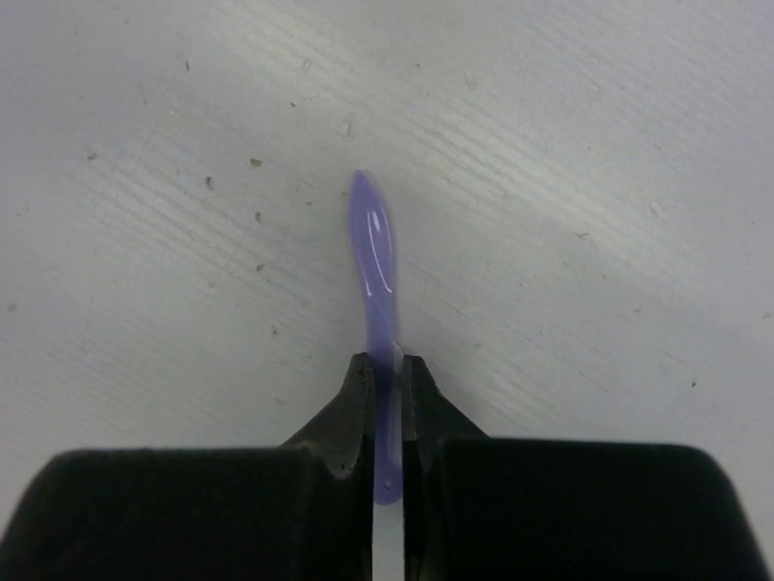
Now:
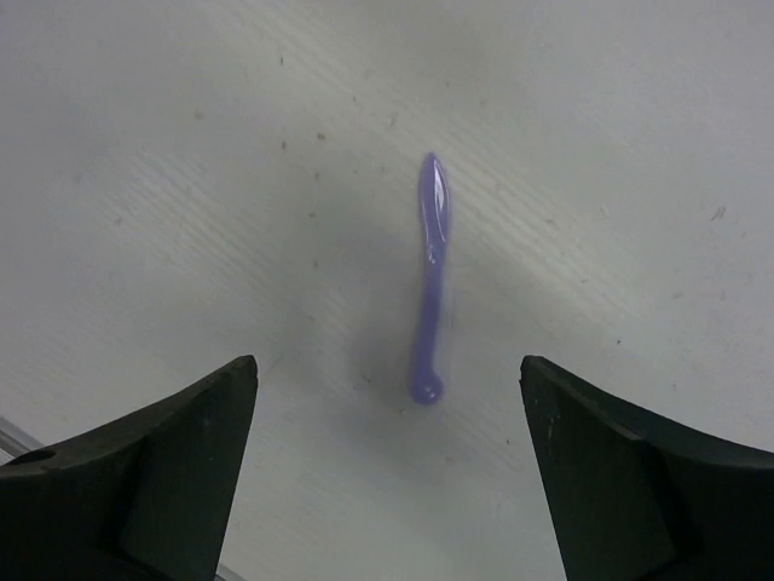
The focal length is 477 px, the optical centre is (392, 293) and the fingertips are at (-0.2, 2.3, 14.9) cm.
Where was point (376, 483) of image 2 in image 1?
out of view
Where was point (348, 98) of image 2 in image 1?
[287, 106]
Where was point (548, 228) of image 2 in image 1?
[580, 244]
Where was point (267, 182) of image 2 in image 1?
[192, 233]
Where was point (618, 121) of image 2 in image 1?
[666, 82]
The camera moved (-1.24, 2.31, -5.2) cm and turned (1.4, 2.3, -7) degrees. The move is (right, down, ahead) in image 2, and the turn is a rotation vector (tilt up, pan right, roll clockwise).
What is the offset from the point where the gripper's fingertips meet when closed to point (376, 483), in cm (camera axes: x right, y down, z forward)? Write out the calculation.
Same point in image 1: out of view, so can't triangulate
Depth ≈ 21.7 cm
Right of the camera = (x - centre x) * depth / focal length = (376 - 392) * 21.7 / 477 = -0.7 cm
Down from the camera = (y - centre y) * depth / focal length = (483 - 293) * 21.7 / 477 = 8.6 cm
Offset = (right, down, depth) - fingertips = (-0.7, 8.6, 21.7) - (-0.2, 2.3, 14.9) = (-0.5, 6.3, 6.8) cm
Would the fingertips close on that exact spot? no
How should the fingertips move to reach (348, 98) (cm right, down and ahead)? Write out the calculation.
Same point in image 1: (287, 106)
Lens distortion: small
Without the rotation = (287, 106) rotated by (-1.4, -2.3, 7) degrees = (291, 105)
Disparity in x = 291 - 348 = -57 px
Pixels from centre = 291 - 392 = -101 px
Depth = (focal length * move right - pixels from centre * move ahead) / disparity = (477 * (-1.24) - (-101) * (-5.2)) / (-57) = (-591.48 - 525.2) / (-57) = -1116.68 / (-57) = 19.6 cm
Right of the camera = (x - centre x) * depth / focal length = (348 - 392) * 19.6 / 477 = -1.8 cm
Down from the camera = (y - centre y) * depth / focal length = (98 - 293) * 19.6 / 477 = -8.0 cm
Offset = (right, down, depth) - fingertips = (-1.8, -8.0, 19.6) - (-0.2, 2.3, 14.9) = (-1.6, -10.3, 4.7) cm
Would the fingertips close on that exact spot? no
